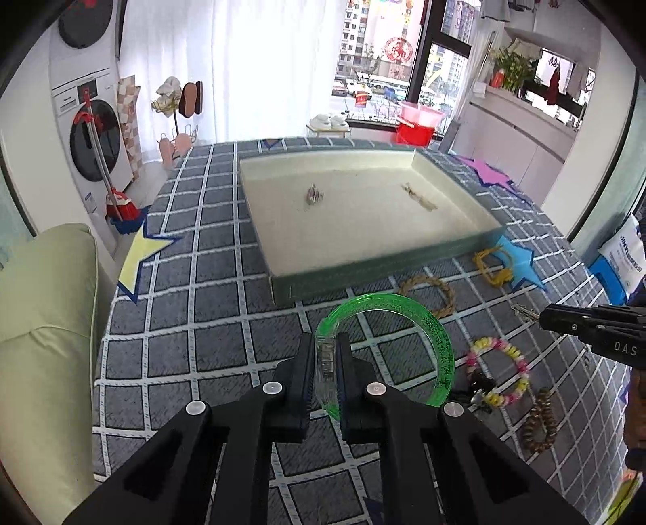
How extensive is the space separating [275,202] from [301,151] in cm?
9.8

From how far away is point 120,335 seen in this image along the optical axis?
0.149m

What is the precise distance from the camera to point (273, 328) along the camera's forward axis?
175 mm

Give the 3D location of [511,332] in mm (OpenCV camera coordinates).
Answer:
(183, 55, 191)

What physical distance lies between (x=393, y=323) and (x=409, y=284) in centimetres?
4.4

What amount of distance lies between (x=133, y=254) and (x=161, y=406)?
6.41 inches

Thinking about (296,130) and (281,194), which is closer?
(281,194)

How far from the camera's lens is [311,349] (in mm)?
102

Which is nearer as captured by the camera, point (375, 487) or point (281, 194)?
point (375, 487)

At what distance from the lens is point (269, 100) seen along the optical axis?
1391 millimetres

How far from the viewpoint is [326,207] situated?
27.0 centimetres

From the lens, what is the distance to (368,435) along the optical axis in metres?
0.062

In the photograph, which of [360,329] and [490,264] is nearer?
[360,329]

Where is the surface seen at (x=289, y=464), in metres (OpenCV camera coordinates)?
(-0.022, 0.112, 0.116)

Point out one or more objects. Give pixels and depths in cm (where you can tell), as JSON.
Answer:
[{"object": "pale clip", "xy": [420, 198], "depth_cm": 31.1}, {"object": "small silver trinket", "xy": [313, 196], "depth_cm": 27.2}, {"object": "green bangle", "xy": [420, 318]}]

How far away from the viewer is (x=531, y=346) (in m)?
0.180

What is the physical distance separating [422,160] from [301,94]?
5.059ft

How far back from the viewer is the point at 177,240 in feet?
0.725
